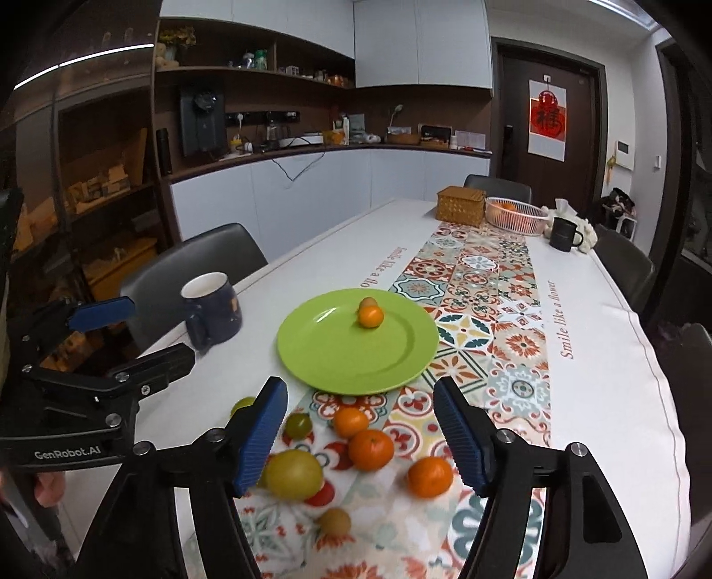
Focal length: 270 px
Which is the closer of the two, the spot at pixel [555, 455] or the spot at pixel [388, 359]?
The spot at pixel [555, 455]

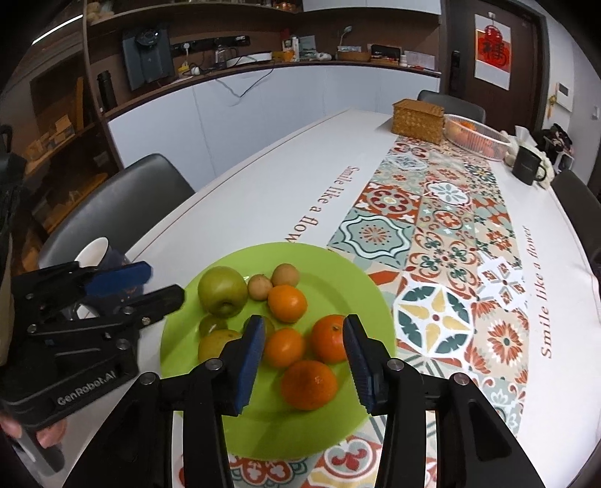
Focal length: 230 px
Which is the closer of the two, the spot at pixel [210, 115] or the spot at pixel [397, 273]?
The spot at pixel [397, 273]

